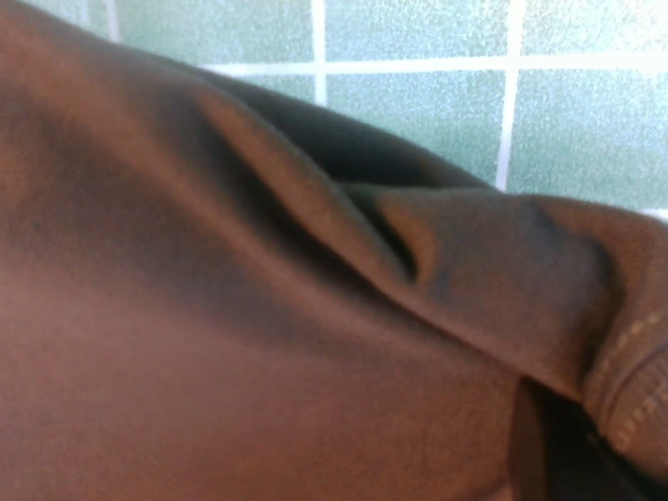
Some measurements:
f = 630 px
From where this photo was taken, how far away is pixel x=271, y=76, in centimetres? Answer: about 15.3 cm
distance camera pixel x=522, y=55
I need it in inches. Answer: about 6.0 in
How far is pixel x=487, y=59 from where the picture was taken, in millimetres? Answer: about 151 mm
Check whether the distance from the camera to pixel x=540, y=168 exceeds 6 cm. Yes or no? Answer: yes
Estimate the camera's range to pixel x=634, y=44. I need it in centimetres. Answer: about 15.2 cm
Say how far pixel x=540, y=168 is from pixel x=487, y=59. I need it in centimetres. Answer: about 3.1 cm
